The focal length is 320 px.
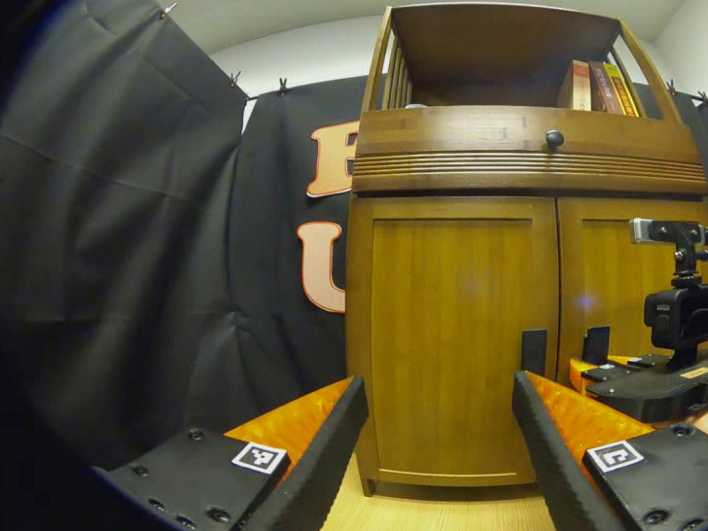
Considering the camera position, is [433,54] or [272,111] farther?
[272,111]

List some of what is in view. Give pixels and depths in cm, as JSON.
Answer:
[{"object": "cabinet", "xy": [497, 272], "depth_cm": 36.2}]

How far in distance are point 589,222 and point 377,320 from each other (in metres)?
0.325

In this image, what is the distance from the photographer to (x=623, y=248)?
30.6 centimetres

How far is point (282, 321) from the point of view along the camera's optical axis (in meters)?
1.110

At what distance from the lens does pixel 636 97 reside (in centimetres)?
37.5

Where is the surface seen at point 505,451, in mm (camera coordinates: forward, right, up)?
(339, 191, -319)

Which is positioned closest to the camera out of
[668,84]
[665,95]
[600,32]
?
[665,95]

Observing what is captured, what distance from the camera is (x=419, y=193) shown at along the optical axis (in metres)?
0.408

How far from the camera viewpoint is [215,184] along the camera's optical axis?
1.049 meters

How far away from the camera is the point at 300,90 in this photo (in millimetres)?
1175

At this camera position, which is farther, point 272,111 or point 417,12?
point 272,111

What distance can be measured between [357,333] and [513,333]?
0.665 feet

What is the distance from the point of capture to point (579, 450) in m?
0.063

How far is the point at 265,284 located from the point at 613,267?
1.033 meters

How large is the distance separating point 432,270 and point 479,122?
0.261 meters

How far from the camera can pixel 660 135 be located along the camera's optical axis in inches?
10.36

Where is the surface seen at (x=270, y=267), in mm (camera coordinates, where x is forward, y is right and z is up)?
(1112, -306, -14)
